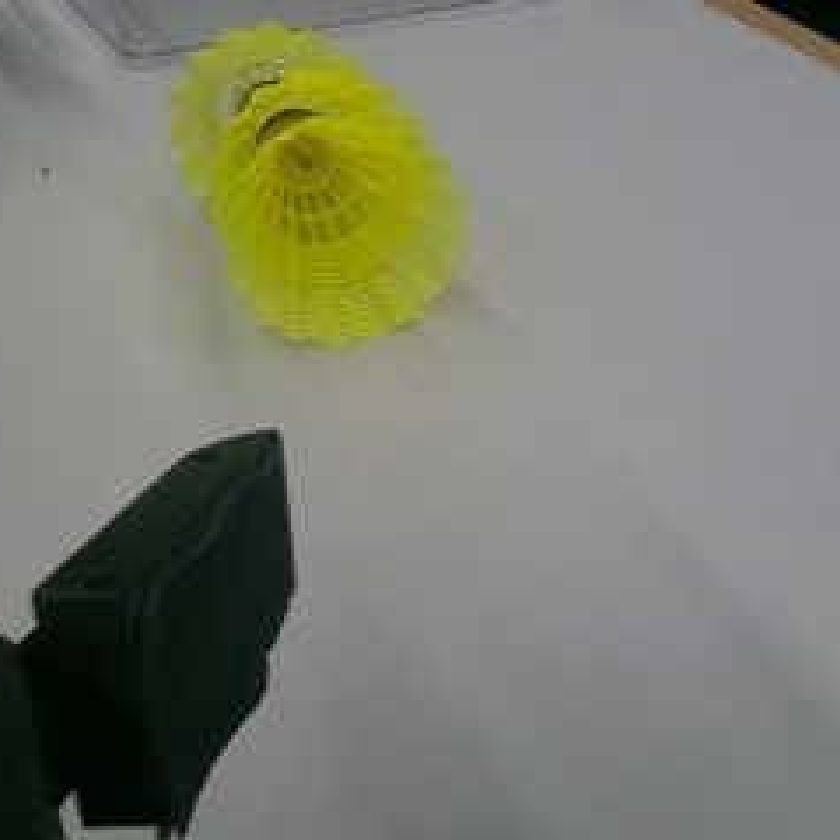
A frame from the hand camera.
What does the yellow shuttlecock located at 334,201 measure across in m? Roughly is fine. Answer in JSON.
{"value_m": 0.07}
